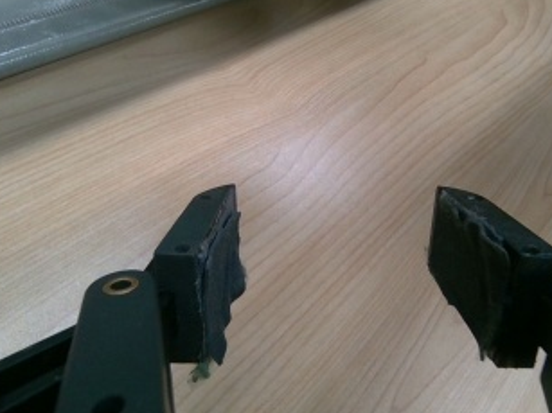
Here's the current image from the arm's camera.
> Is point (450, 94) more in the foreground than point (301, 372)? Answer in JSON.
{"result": false}
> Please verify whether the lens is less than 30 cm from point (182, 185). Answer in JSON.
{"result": true}
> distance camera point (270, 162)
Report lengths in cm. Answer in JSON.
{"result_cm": 21.2}
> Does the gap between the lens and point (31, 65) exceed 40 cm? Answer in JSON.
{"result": false}
